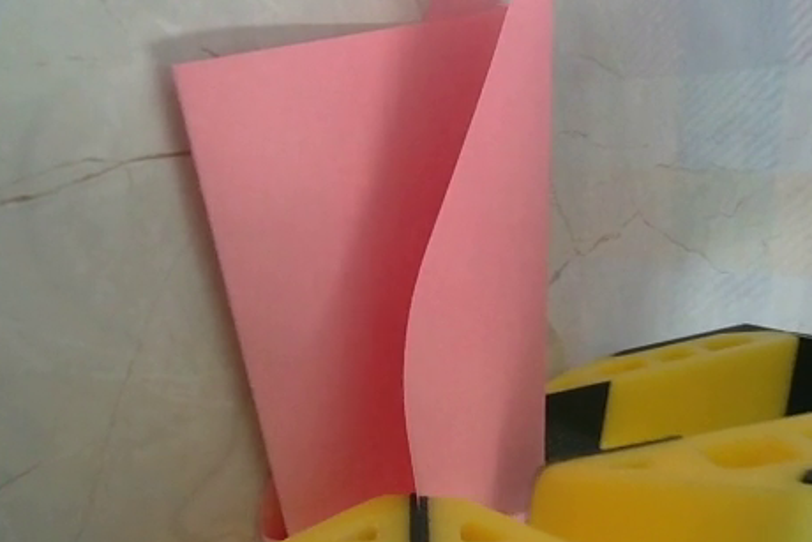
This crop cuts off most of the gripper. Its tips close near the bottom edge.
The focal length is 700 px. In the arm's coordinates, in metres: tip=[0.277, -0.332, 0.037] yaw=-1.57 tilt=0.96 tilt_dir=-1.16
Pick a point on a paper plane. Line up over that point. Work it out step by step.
Paper plane: at (329, 255)
Going straight down, the gripper lands at: (355, 512)
Offset right in the picture ≈ -0.003 m
Offset up in the picture ≈ 0.038 m
Picture right, in the arm's axes = (cos(yaw), sin(yaw)) = (cos(-1.57), sin(-1.57)) = (0.001, -1.000)
Picture up, in the arm's axes = (-sin(yaw), cos(yaw)) = (1.000, 0.001)
Move = offset right * picture right + offset up * picture up = -0.003 * (0.001, -1.000) + 0.038 * (1.000, 0.001) = (0.038, 0.003) m
Goal = tip + move = (0.277, -0.332) + (0.038, 0.003) = (0.315, -0.329) m
Length of the move = sqrt(0.038^2 + 0.003^2) = 0.038 m
Already lined up (within 0.02 m)? 0.038 >= 0.02, so no
